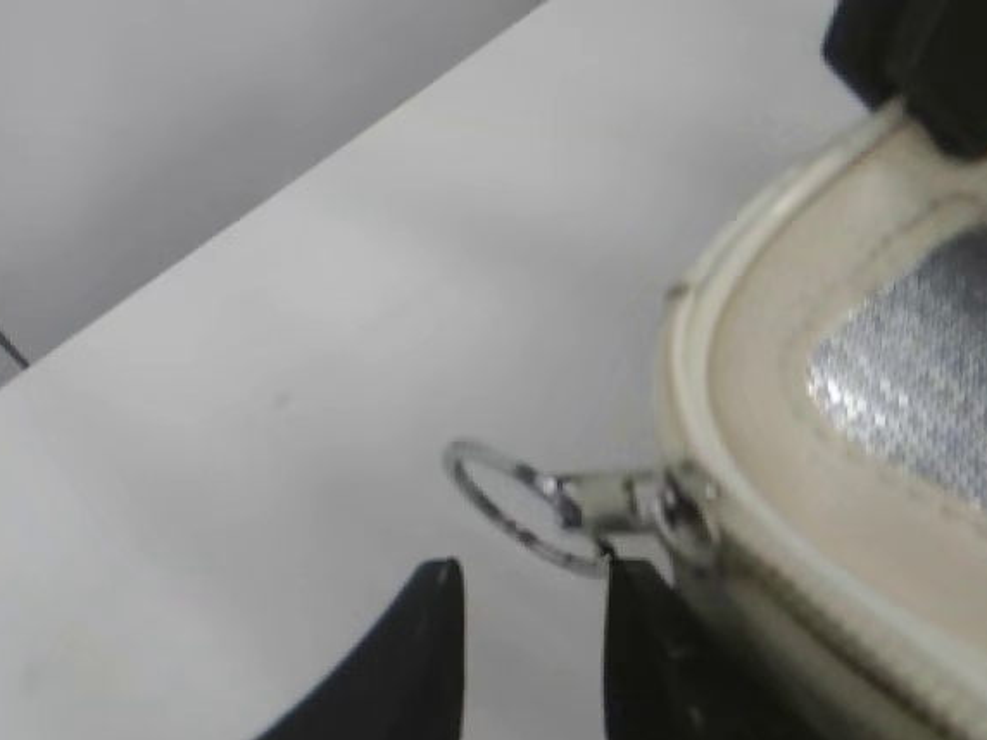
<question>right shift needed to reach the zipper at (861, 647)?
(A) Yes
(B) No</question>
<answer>A</answer>
